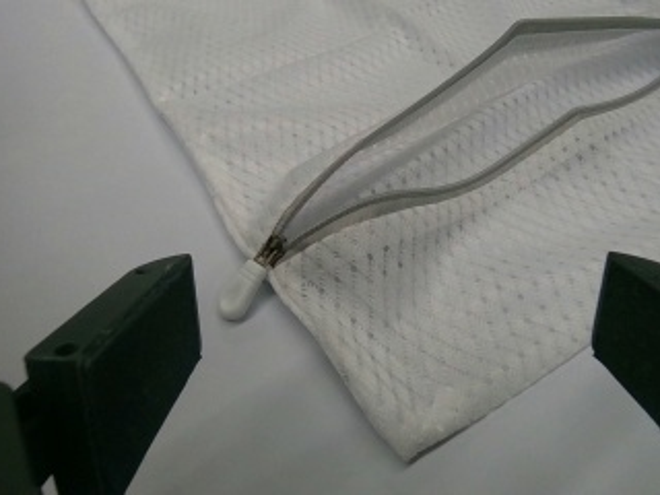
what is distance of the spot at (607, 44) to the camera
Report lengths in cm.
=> approximately 21.7 centimetres
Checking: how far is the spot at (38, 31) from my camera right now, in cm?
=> approximately 26.7 centimetres
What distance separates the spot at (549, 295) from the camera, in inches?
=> approximately 5.5 inches
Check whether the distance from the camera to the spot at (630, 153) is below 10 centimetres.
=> no
